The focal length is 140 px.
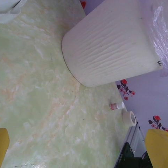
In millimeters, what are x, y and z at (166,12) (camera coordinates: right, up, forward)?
(154, 135, 266)

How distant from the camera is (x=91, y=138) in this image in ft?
1.348

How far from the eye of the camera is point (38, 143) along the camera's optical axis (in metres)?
0.271

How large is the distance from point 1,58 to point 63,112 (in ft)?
0.616

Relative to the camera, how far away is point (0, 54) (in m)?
0.263

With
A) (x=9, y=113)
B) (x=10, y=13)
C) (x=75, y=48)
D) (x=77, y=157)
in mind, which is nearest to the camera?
(x=9, y=113)

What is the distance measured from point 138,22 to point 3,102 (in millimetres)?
308

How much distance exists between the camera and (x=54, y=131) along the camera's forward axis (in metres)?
0.312

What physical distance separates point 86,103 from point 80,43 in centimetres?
18.8

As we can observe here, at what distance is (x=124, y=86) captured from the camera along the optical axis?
2.473ft

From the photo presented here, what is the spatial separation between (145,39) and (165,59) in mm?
64

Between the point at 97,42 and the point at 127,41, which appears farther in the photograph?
the point at 97,42

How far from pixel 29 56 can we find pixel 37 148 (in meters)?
0.204

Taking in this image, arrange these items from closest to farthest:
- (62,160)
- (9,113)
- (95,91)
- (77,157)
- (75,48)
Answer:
(9,113)
(62,160)
(77,157)
(75,48)
(95,91)

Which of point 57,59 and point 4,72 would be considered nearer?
point 4,72

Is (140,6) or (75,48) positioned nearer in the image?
(140,6)

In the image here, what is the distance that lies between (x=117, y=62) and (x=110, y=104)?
27.1 cm

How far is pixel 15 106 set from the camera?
0.256 meters

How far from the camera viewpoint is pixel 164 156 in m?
0.081

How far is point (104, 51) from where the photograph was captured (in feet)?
1.149

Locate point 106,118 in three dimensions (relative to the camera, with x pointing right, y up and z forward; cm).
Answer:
(8.2, -12.7, 51.8)

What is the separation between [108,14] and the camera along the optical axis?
0.326m

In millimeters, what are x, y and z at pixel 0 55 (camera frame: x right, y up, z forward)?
(-167, 58, 262)
